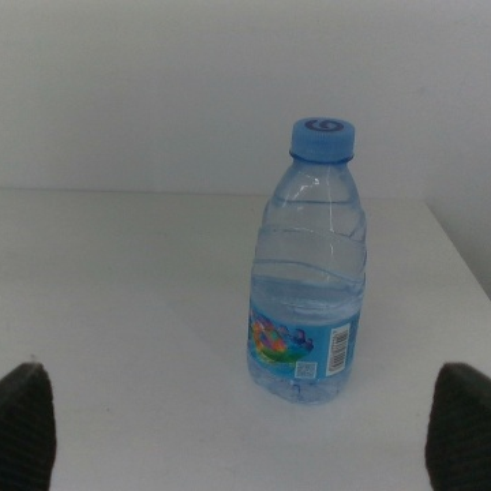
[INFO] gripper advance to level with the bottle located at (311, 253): 20.5cm
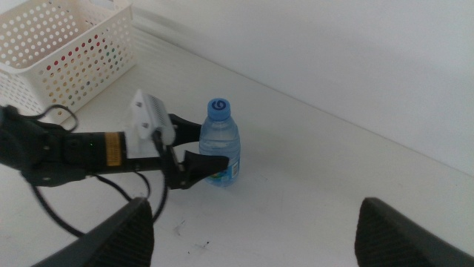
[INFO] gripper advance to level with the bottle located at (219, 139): 33.5cm
